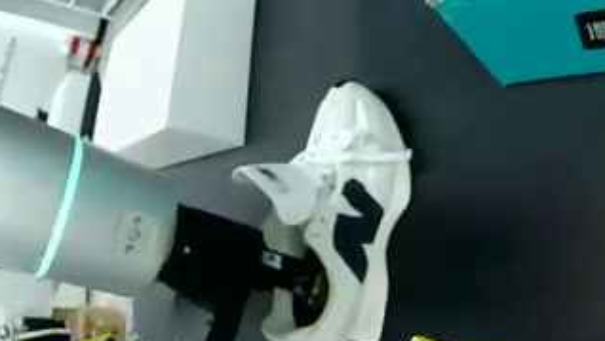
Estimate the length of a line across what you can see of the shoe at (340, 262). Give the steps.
True size ≈ 23.3 cm
Endpoints: (313, 125), (356, 340)
Size in pixels = √((356 − 313)² + (340 − 125)²) = 219 px
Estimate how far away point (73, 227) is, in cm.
21.4
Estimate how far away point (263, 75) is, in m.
0.621
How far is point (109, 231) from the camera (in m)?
0.228
